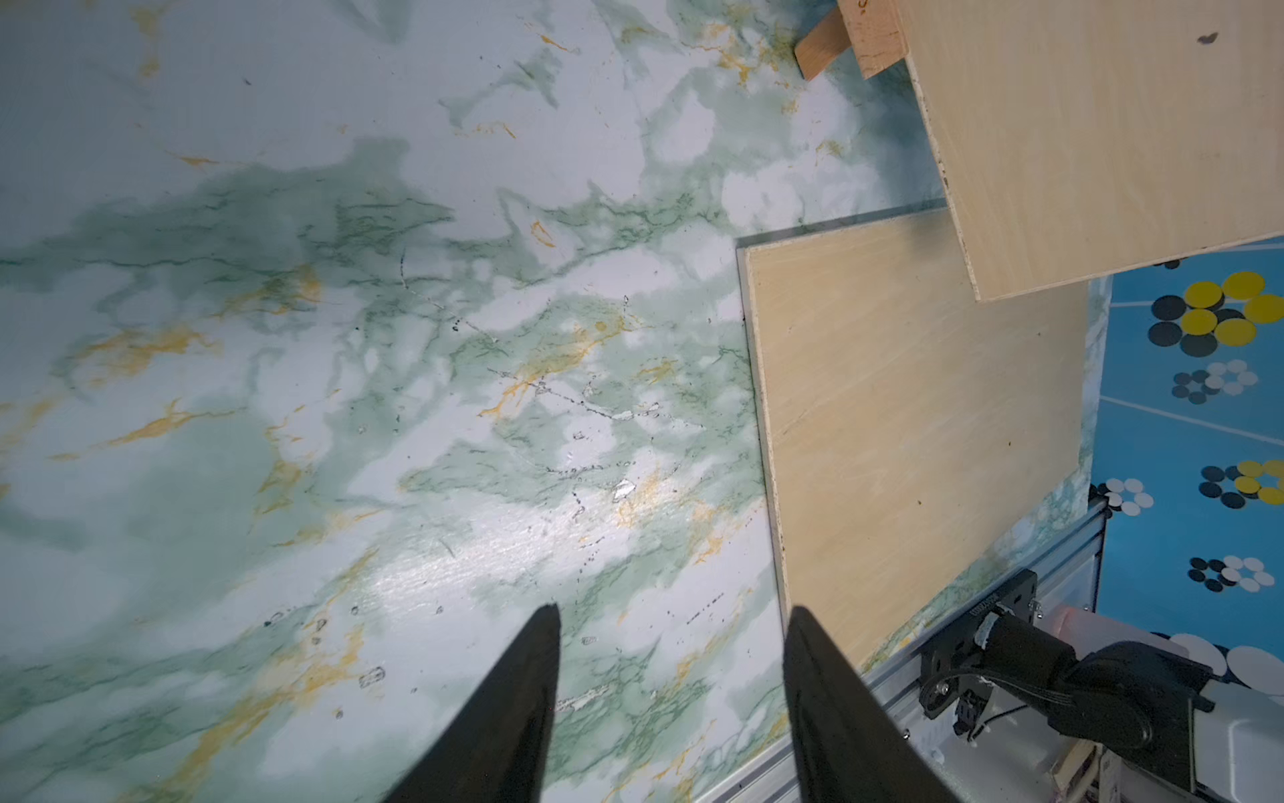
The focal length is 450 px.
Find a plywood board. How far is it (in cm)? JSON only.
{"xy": [920, 391], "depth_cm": 34.4}
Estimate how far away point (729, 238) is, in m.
0.24
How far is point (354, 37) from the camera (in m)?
0.15
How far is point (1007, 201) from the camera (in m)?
0.23
